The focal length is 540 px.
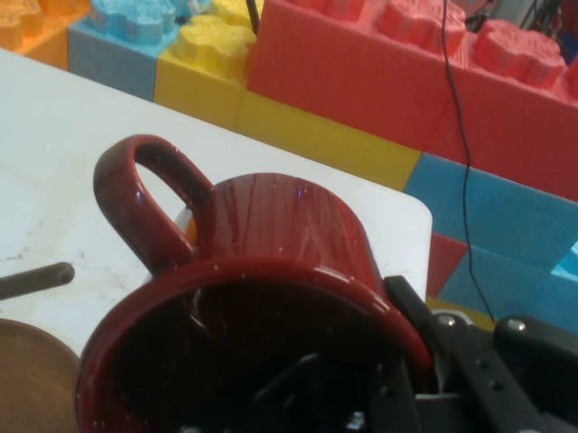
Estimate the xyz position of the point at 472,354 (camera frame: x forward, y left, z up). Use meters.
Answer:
(0.117, -0.039, -0.030)

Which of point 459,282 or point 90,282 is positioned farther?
point 459,282

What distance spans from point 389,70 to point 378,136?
110 millimetres

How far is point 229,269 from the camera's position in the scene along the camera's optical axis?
0.121 metres

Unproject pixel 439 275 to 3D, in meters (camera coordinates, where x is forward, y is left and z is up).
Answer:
(1.018, -0.278, -0.111)

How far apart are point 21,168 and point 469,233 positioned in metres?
0.706

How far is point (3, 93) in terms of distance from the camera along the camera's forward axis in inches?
22.34

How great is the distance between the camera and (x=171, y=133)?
0.587 m

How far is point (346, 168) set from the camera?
2.972ft

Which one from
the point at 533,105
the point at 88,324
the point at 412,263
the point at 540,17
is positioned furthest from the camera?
the point at 540,17

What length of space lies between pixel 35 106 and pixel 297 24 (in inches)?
14.72

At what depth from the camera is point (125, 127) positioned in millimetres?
576

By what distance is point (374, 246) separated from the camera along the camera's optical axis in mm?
537

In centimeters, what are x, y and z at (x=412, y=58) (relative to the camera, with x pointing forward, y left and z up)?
(76.3, -17.0, 22.0)

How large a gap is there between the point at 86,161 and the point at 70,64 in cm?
45.6

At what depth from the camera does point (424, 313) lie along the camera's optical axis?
14.5cm

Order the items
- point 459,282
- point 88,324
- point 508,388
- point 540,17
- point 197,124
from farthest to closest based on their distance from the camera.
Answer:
point 540,17 → point 459,282 → point 197,124 → point 88,324 → point 508,388

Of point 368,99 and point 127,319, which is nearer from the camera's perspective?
point 127,319

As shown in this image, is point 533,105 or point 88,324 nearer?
point 88,324

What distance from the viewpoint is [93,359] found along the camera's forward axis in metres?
0.128

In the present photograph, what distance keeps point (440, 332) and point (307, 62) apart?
717 millimetres

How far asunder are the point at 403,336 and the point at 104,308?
33.3 centimetres

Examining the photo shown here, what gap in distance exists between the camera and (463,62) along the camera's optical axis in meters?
0.775
